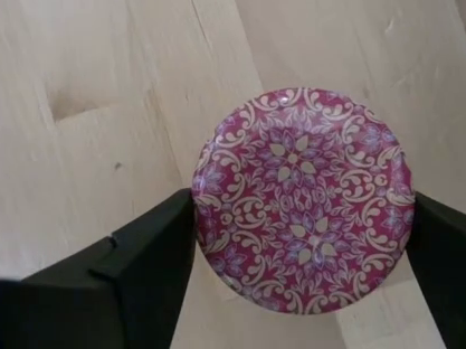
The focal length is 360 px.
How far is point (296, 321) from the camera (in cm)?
15.9
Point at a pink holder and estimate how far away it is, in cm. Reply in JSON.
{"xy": [302, 200], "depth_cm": 9.8}
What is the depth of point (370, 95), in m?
0.161
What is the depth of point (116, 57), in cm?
16.4
